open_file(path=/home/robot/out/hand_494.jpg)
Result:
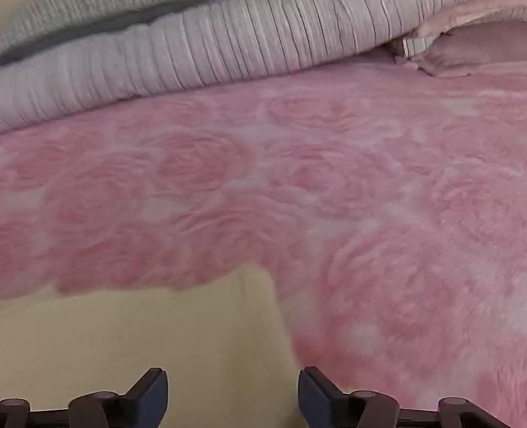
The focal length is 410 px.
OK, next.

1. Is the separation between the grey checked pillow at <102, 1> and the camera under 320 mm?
nope
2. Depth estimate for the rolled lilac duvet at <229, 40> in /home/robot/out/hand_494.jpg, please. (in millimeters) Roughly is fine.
494 mm
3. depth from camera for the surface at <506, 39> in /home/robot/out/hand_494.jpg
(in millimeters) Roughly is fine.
516 mm
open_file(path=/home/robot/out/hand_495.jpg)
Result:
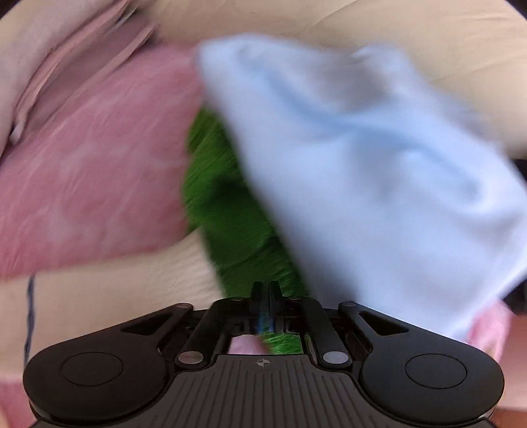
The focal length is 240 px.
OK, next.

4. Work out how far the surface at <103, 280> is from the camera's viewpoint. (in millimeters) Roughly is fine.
186 mm
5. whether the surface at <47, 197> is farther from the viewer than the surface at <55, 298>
yep
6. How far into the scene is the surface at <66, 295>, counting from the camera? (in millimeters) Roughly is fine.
180 mm
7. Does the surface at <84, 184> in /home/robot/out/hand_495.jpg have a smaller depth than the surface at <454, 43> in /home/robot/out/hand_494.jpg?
yep
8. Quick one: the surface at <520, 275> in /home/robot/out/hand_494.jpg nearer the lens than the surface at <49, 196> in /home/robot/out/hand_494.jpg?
yep
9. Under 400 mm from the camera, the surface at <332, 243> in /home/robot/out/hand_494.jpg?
yep
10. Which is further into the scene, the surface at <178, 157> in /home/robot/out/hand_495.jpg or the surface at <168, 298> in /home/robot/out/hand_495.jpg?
the surface at <178, 157> in /home/robot/out/hand_495.jpg
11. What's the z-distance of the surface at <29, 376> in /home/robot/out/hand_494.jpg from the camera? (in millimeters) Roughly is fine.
190 mm
